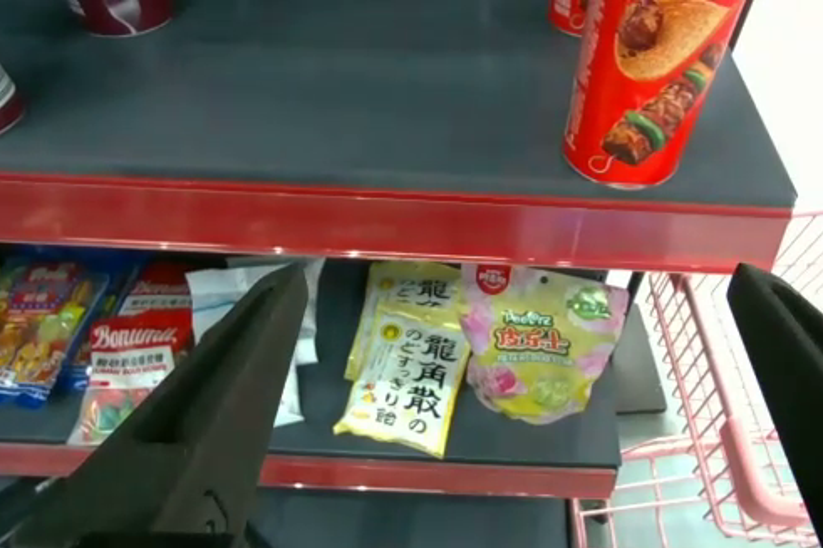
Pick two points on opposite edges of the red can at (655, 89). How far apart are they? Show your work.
Real span: about 6.0 cm
Edges: (579, 78), (705, 97)
Span in the image = sqrt((705 - 579)^2 + (97 - 78)^2) = 127 px
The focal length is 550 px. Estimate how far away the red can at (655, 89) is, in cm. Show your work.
Distance = focal length * real span / span in the image = 550 * 6.0 / 127 = 26.0 cm
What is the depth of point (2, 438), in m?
0.64
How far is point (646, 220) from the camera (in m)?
0.30
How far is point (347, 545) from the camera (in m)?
0.94
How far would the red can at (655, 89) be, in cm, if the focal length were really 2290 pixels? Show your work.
Distance = focal length * real span / span in the image = 2290 * 6.0 / 127 = 108.2 cm
